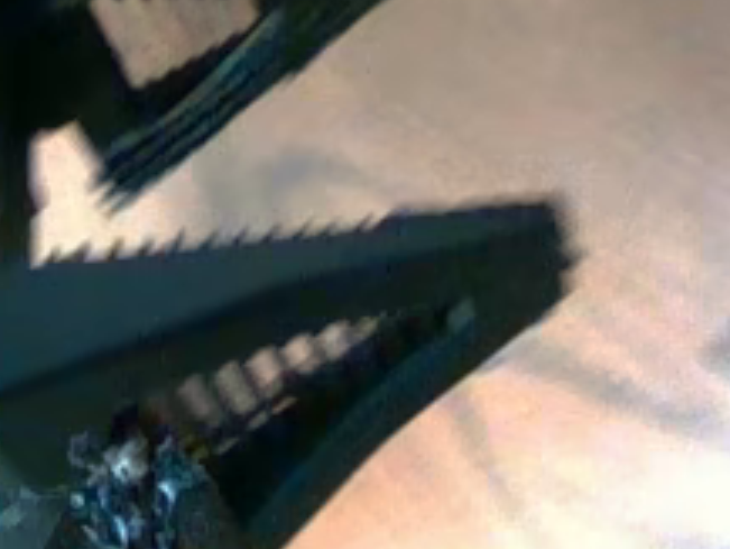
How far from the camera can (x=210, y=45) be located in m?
0.21

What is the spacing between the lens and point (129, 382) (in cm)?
12.6

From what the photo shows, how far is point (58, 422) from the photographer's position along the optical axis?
0.12 meters

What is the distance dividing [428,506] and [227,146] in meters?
0.17

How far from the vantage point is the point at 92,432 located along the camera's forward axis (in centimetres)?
12.8

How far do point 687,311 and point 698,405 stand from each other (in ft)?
0.07

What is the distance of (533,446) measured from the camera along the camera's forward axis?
317mm

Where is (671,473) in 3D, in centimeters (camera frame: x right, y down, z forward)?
(6.7, 4.4, 27.9)

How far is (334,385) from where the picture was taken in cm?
15.7

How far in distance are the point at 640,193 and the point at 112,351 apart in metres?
0.17

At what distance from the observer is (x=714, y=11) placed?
0.24 m

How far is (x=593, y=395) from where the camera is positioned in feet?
0.97

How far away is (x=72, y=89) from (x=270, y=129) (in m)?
0.21

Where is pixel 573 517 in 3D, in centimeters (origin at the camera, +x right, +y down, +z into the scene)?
(5.1, 6.1, 30.9)

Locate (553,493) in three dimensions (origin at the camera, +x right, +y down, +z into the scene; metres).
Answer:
(0.047, 0.057, 0.314)

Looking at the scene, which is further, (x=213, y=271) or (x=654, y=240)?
(x=654, y=240)

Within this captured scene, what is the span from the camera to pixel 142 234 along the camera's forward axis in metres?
0.55

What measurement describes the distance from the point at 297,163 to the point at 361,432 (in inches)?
10.07

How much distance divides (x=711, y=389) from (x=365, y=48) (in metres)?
0.15
